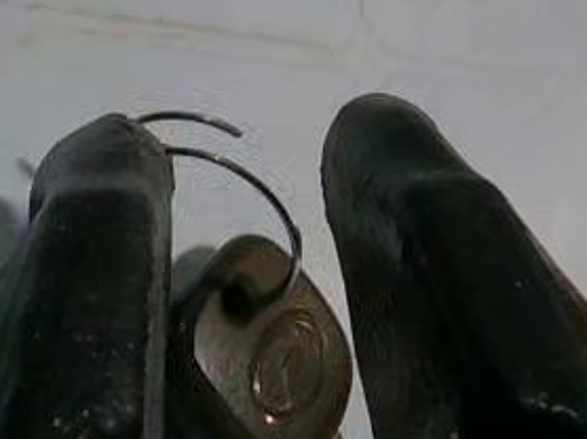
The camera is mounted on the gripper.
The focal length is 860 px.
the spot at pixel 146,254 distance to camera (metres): 0.074
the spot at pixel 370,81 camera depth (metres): 0.194
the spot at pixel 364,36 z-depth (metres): 0.198
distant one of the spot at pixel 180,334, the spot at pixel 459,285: spot at pixel 180,334
